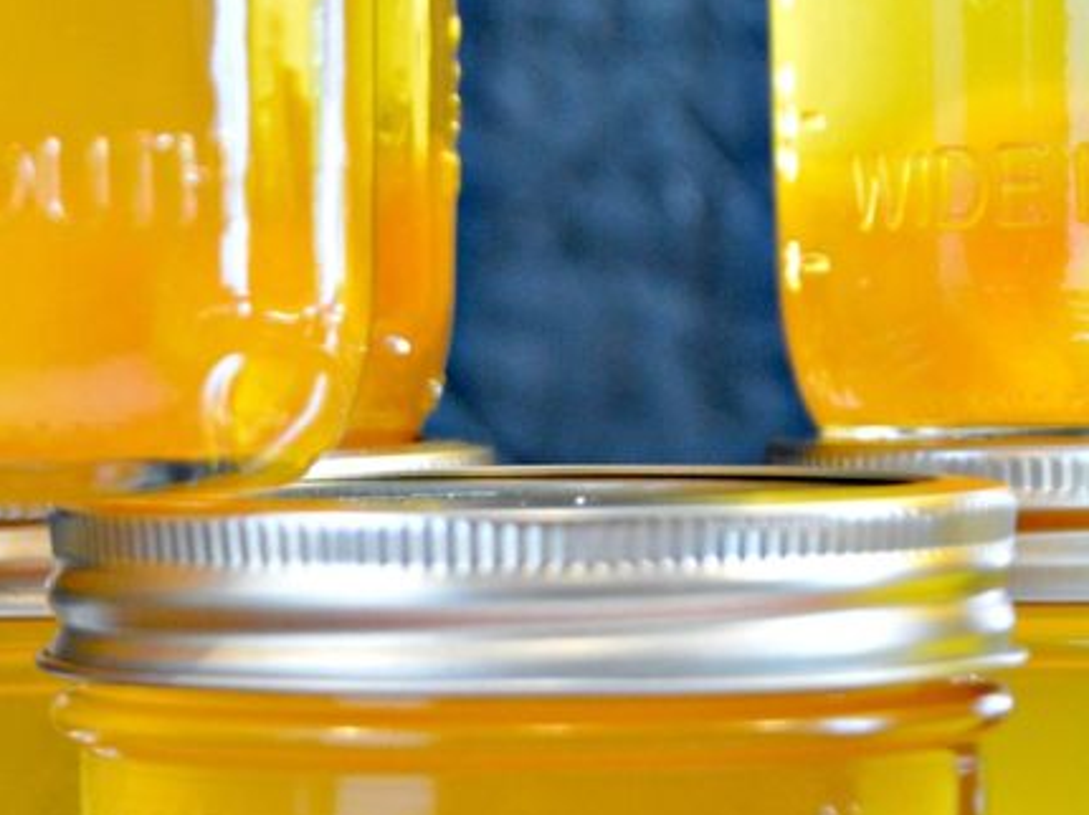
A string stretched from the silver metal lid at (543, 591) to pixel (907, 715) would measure 3.9 cm.
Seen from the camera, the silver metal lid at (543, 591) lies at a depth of 59.0 cm.
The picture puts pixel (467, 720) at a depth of 59.1 cm.
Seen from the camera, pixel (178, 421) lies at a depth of 59.3 cm.
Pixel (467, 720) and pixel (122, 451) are 3.9 cm apart.
